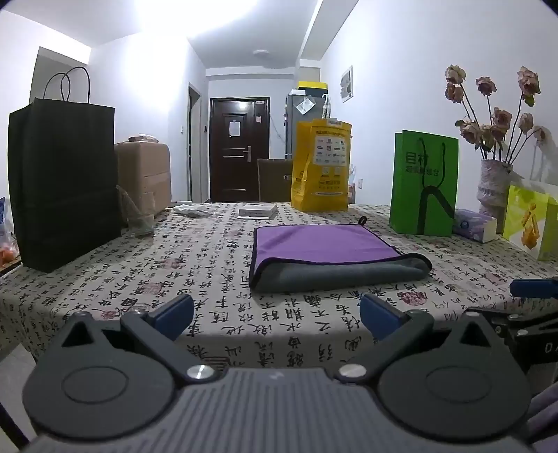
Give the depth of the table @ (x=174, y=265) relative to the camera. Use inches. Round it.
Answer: Close to 17 in.
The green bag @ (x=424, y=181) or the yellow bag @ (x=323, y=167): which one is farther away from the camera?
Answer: The yellow bag is deeper.
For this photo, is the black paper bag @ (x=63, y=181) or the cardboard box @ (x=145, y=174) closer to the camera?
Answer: The black paper bag is nearer the lens.
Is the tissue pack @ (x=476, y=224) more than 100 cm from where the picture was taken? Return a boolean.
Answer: False
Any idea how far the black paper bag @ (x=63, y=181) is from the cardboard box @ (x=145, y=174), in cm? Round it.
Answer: Best guess: 28 cm.
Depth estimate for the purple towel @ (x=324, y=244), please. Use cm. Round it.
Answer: That's 54 cm.
